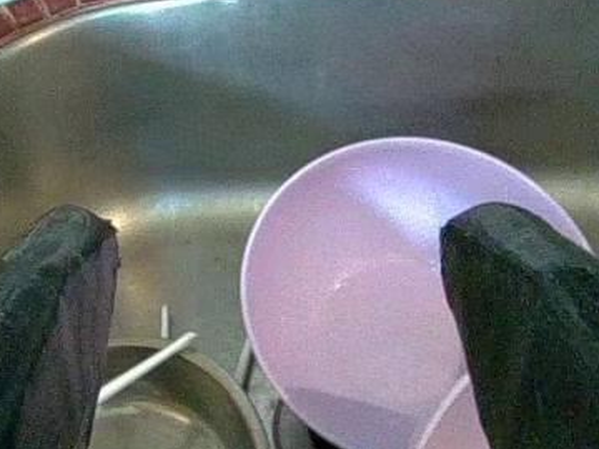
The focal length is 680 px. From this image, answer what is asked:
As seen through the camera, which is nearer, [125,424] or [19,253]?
[19,253]

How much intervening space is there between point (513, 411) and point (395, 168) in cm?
23.3

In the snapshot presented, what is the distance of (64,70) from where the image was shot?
13.73 inches

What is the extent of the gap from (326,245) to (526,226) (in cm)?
21.0

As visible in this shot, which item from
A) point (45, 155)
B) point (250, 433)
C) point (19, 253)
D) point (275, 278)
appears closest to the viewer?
point (19, 253)

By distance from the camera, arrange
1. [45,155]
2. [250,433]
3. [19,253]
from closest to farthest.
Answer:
[19,253], [250,433], [45,155]

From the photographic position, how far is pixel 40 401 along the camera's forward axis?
0.065 m

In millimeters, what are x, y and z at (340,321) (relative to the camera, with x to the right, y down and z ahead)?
(17, 40, 285)

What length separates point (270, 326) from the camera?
0.288m

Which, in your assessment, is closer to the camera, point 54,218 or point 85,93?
point 54,218

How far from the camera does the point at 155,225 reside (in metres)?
0.389

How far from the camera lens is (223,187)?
0.392 m

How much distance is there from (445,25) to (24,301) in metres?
0.298

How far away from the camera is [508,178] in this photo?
0.299 meters

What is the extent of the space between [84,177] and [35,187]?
3.0 cm

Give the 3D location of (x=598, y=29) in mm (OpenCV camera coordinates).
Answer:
(139, -92, 321)

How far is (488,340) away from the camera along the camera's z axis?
9.1cm

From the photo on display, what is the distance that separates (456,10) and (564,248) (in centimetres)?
26.5

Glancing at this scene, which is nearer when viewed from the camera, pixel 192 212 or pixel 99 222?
pixel 99 222

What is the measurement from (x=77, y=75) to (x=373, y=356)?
0.711ft

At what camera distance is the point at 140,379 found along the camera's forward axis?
288mm

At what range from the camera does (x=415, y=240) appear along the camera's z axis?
307 mm

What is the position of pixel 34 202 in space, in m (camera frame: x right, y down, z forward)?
(-0.146, -0.012, 0.354)
